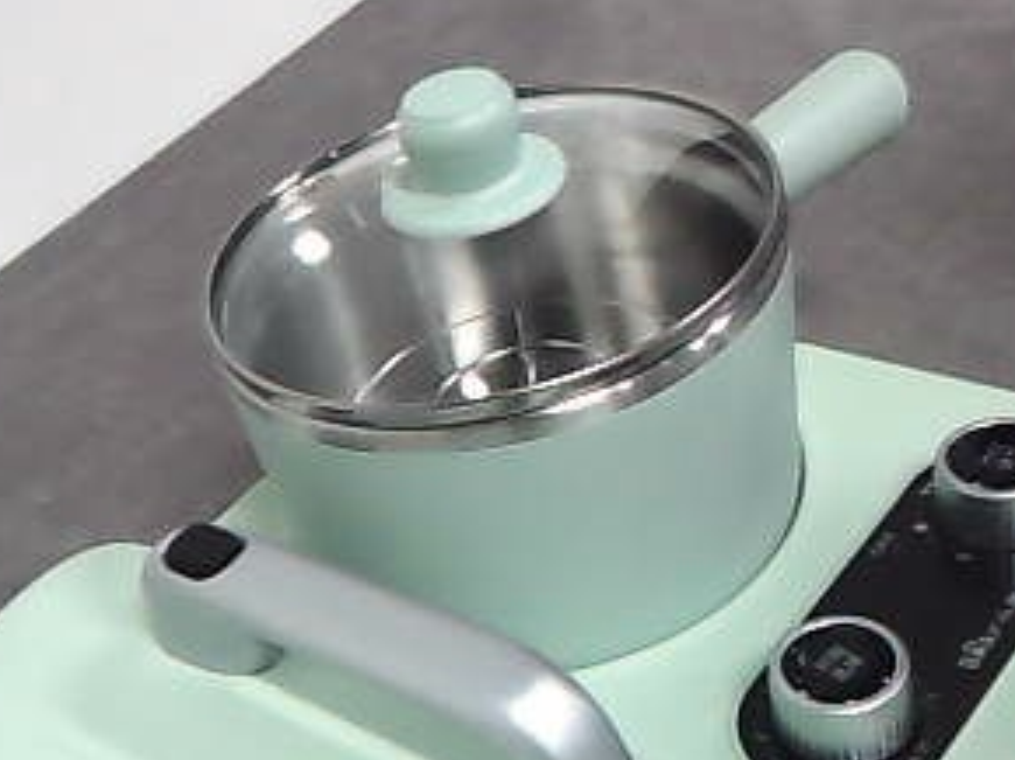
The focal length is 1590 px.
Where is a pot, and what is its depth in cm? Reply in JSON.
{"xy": [593, 306], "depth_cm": 49.0}
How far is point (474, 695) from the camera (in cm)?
33.4
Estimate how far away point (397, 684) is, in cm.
34.7
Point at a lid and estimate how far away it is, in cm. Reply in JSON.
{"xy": [376, 309], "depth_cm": 49.0}
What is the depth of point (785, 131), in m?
0.48
